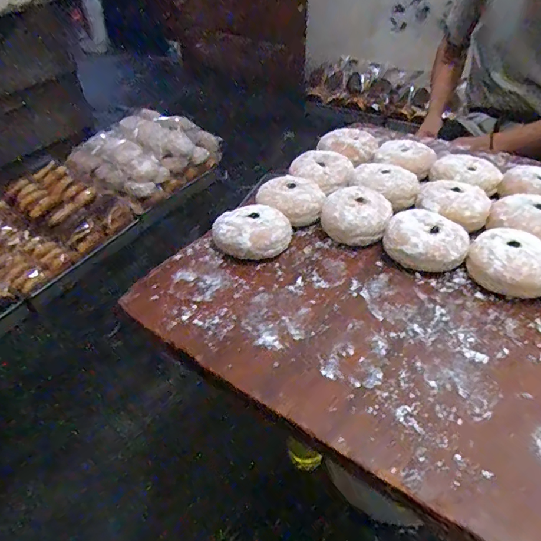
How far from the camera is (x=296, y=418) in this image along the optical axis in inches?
13.62

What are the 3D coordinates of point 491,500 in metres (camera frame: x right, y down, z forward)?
(0.156, 0.163, 0.298)

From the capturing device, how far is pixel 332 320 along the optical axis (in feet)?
1.388

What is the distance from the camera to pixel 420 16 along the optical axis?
1.827 metres

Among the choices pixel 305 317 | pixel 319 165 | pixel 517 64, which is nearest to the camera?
pixel 305 317

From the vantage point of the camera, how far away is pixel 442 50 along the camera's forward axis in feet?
3.772

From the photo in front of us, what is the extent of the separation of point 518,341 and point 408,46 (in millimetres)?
1885

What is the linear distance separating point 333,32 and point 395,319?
1909mm

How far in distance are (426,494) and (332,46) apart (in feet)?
6.839

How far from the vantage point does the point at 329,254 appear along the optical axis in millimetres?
497

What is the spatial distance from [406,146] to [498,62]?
0.622 meters

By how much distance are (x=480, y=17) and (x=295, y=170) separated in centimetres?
77.2

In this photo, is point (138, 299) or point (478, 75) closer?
point (138, 299)

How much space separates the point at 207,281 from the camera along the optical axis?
0.467m

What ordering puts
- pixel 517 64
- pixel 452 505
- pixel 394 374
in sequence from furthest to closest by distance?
pixel 517 64 → pixel 394 374 → pixel 452 505

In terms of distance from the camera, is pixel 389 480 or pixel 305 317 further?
pixel 305 317

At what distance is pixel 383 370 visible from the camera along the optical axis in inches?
14.82

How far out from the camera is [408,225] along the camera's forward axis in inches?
18.64

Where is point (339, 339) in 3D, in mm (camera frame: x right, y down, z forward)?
(66, 66, 404)

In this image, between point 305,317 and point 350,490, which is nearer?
point 305,317

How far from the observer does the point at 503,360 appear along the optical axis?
0.381 m

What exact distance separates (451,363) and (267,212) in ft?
0.833

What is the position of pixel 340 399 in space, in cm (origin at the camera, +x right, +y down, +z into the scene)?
(6.0, 10.9, 35.7)
